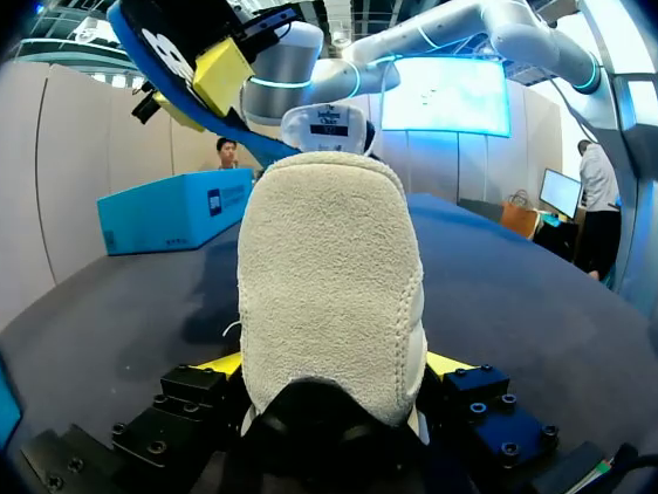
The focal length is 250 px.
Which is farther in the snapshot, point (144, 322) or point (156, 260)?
point (156, 260)

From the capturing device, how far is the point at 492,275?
0.831 ft

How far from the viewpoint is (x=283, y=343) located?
7.5 centimetres

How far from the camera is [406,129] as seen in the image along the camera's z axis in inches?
67.95

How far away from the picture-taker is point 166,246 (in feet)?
1.356

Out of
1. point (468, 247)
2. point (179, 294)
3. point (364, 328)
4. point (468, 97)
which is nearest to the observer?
point (364, 328)

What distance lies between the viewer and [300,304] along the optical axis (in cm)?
7.5

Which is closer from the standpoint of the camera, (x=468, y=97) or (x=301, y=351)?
(x=301, y=351)

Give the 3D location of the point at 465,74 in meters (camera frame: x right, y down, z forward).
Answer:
(1.039, -1.365, 1.359)

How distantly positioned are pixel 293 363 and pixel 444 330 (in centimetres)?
14.7

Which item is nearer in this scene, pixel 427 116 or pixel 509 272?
pixel 509 272

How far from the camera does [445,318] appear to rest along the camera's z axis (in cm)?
18.7

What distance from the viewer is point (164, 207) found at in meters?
0.386

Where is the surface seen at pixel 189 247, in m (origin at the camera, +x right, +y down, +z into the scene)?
(-0.263, -0.001, 0.413)

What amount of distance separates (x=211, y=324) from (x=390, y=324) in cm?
18.1

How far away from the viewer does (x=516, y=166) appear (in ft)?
5.866

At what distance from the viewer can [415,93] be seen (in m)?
1.593

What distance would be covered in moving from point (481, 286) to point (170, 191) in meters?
0.499

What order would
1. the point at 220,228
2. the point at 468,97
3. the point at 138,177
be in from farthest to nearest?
the point at 138,177, the point at 468,97, the point at 220,228

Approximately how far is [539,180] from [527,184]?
19.2cm

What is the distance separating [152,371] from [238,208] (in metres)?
0.536

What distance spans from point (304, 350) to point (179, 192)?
16.55 inches

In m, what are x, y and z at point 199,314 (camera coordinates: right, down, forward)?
(-0.127, 0.064, 0.212)
